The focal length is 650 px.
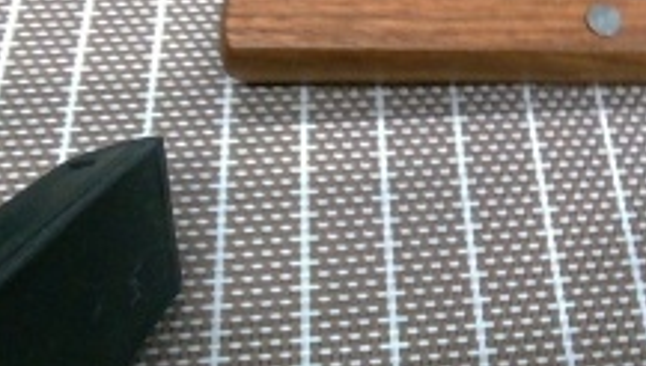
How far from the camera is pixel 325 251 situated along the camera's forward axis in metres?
0.103

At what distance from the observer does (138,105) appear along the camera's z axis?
4.53 inches

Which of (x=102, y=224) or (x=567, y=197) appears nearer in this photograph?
(x=102, y=224)

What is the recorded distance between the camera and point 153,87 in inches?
4.57

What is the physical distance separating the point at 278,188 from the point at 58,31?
5.1 centimetres

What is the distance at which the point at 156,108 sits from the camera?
115 mm

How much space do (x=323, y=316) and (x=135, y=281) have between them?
3.0 centimetres

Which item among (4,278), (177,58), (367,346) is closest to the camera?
(4,278)

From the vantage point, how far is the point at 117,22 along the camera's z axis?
0.122 metres

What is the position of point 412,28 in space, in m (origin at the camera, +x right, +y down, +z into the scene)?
(0.015, -0.025, 0.102)

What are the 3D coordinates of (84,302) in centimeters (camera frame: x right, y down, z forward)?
(-2.4, 1.2, 7.1)

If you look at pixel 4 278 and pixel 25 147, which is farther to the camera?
pixel 25 147

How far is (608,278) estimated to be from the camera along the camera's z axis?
0.315ft

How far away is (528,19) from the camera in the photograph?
0.332 ft

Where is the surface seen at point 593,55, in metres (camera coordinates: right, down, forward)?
(0.045, -0.021, 0.100)

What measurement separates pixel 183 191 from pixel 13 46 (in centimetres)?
4.2

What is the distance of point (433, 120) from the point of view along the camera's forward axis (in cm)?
10.9

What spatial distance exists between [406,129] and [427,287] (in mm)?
27

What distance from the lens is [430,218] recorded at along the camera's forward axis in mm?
103

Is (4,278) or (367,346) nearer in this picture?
(4,278)

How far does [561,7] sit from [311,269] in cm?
5.9

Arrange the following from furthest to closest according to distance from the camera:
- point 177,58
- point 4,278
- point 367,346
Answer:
point 177,58
point 367,346
point 4,278

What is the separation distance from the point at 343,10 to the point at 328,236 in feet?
0.119
